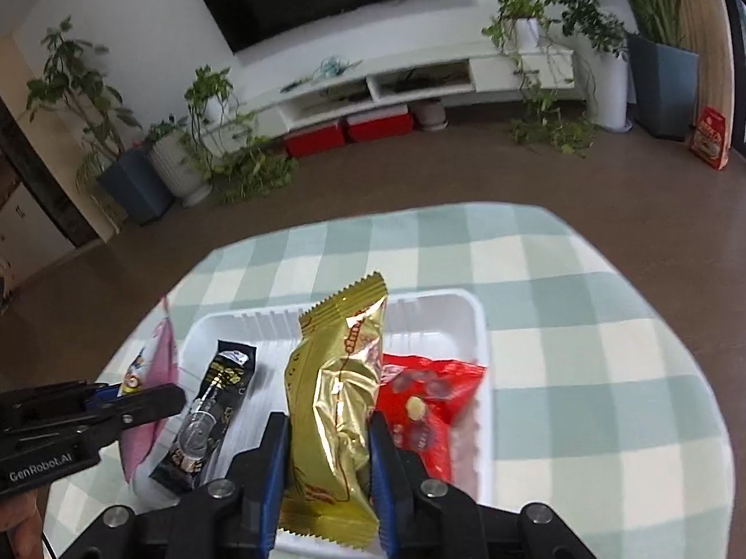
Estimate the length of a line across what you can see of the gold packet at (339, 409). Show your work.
Physical span ≈ 2.7 cm
Opposite edges: (287, 408), (374, 411)
Span in pixels = √((374 − 287)² + (411 − 408)²) = 87 px
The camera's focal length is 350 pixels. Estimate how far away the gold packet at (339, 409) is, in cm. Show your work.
Distance = focal length × physical span ÷ span in pixels = 350 × 2.7 ÷ 87 = 10.9 cm
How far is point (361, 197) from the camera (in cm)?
140.0
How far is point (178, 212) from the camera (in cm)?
211.5
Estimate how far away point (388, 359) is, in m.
0.24
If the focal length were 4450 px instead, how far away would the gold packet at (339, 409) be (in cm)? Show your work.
Distance = focal length × physical span ÷ span in pixels = 4450 × 2.7 ÷ 87 = 138.1 cm
